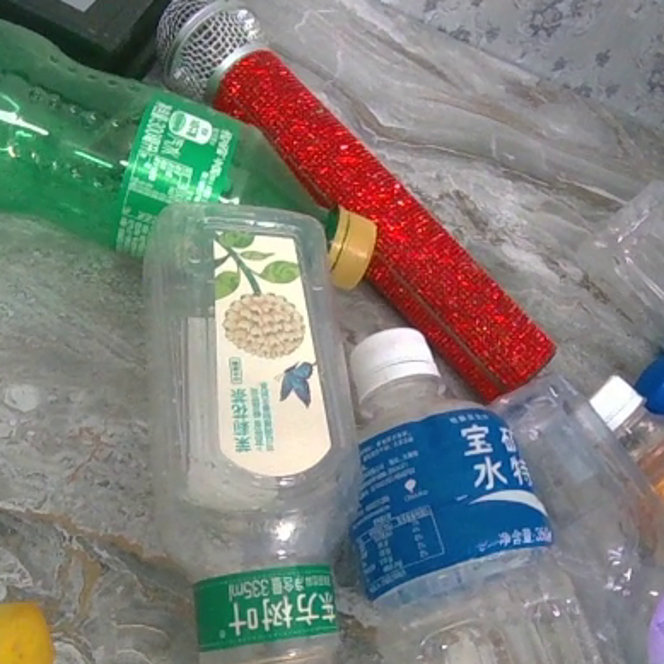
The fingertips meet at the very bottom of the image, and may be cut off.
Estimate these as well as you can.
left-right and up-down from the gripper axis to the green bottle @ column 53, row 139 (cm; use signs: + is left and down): (10.4, -5.2)
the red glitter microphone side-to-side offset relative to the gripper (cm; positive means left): 7.0
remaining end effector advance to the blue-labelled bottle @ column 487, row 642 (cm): 7.0
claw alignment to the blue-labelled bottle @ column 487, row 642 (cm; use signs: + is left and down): (-3.0, 7.4)
